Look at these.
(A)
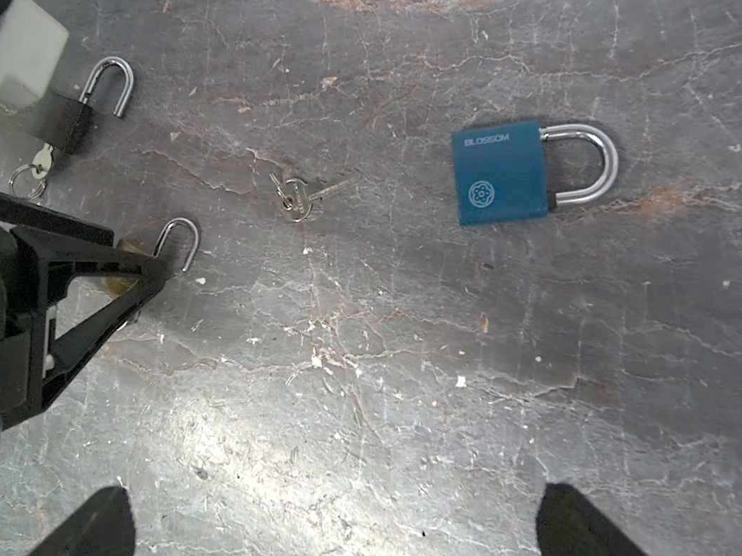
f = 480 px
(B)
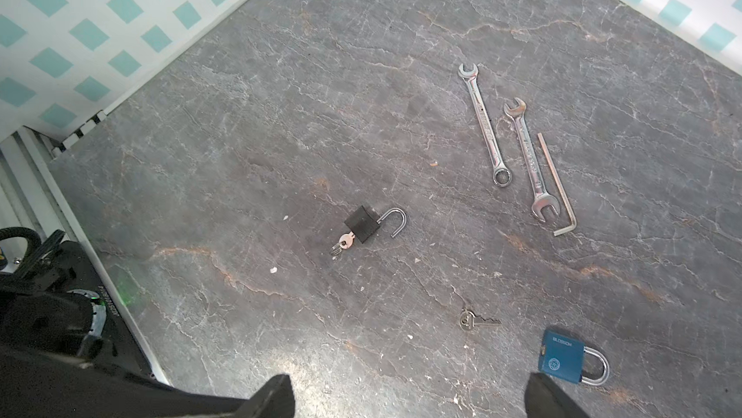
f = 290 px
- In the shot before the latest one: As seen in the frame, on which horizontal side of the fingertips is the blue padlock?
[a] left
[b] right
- [b]
